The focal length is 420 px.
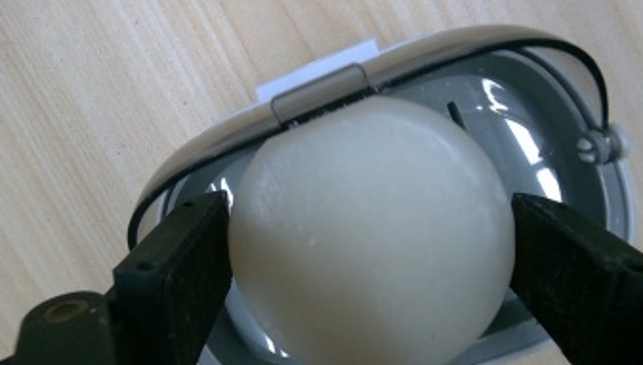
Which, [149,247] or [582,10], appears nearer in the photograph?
[149,247]

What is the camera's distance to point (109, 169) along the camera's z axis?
0.545 ft

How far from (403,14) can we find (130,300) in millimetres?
130

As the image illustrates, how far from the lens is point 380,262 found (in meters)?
0.07

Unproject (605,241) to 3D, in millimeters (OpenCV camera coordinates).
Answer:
(50, 10, 71)

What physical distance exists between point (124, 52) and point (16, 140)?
5.8 cm

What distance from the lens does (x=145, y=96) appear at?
0.529 feet

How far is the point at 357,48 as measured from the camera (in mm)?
152

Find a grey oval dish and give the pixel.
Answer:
[552, 88]

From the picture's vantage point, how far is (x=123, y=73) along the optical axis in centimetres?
16.1

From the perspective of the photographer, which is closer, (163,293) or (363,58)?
(163,293)

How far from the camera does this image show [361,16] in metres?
0.15

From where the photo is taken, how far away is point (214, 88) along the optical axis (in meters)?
0.16

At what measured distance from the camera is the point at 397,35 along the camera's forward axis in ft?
0.50

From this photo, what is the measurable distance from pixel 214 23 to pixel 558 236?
134mm

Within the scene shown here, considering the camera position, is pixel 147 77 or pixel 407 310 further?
pixel 147 77

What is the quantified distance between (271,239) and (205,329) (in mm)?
22

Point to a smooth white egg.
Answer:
[369, 193]

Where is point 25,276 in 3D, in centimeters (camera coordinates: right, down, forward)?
(-12.4, 3.9, 17.5)
